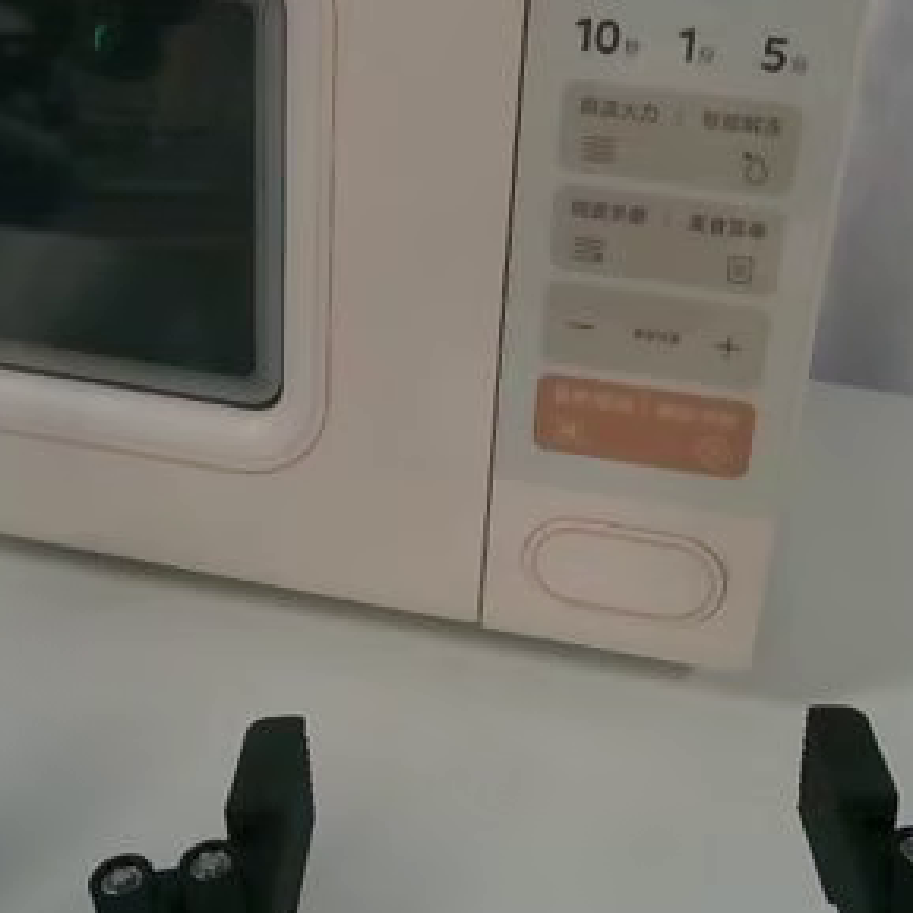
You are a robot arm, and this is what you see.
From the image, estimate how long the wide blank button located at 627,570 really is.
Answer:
2.3 inches
